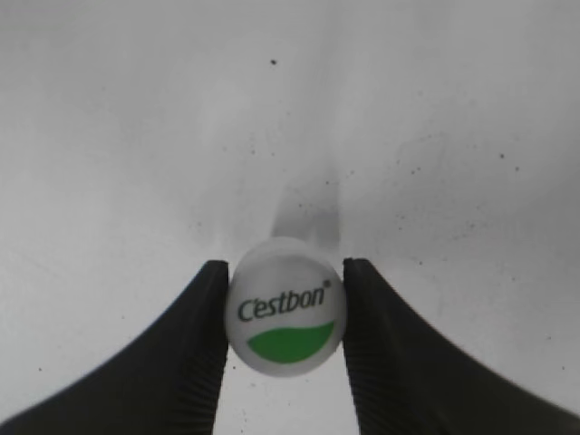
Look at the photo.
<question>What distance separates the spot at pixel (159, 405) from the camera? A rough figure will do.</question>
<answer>6 centimetres.</answer>
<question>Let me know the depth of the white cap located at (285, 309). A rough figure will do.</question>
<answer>10 centimetres.</answer>
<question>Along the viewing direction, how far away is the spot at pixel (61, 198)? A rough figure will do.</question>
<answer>12 centimetres.</answer>
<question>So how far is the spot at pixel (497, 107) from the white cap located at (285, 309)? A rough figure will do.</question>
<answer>7 centimetres.</answer>
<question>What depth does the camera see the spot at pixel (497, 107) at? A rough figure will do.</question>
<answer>11 centimetres.</answer>
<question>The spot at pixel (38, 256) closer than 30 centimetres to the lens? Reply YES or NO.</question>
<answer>YES.</answer>
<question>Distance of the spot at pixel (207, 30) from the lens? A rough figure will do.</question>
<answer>11 centimetres.</answer>
